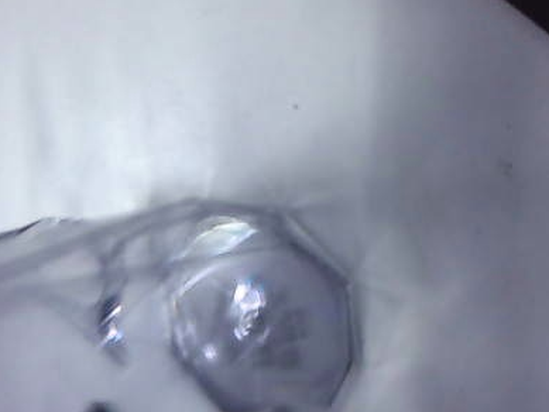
Question: Compute the depth of the spot at (496, 335) in camera coordinates. Answer in inches.
Answer: 5.6 inches.

Question: Need to know if the spot at (359, 198) is further from the camera than the spot at (198, 265). True or false?
Answer: False.

Question: Is the camera more than 5 inches away from the spot at (378, 333)? True or false?
Answer: True.

